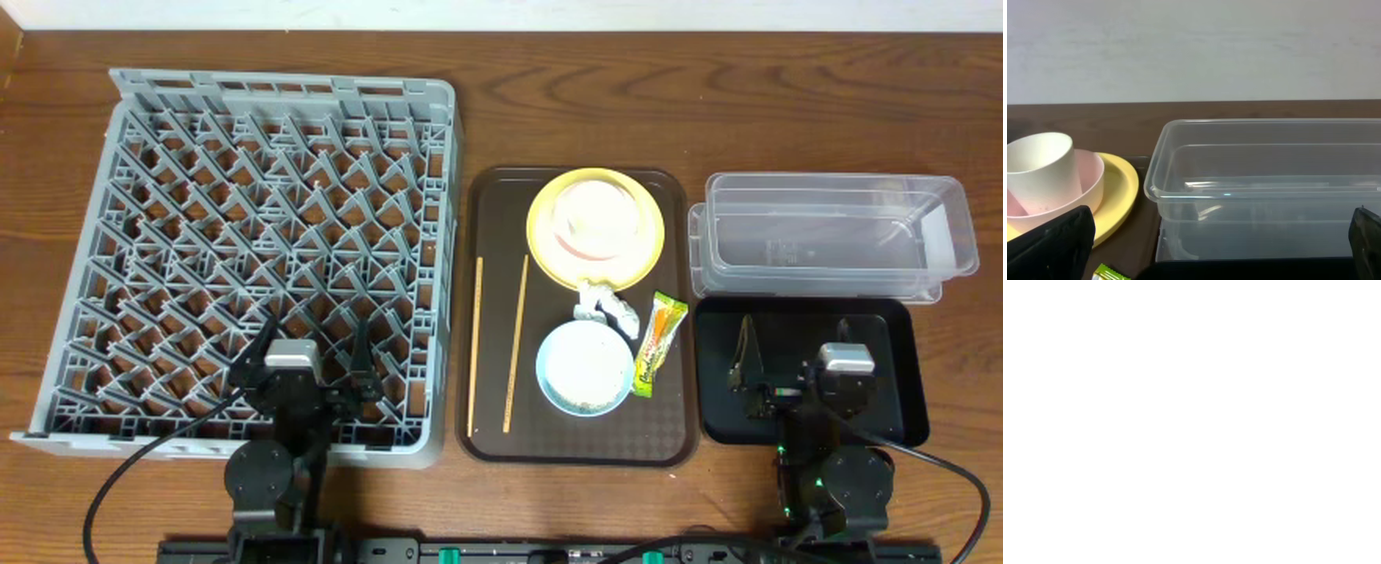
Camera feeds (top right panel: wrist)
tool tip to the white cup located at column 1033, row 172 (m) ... 0.23
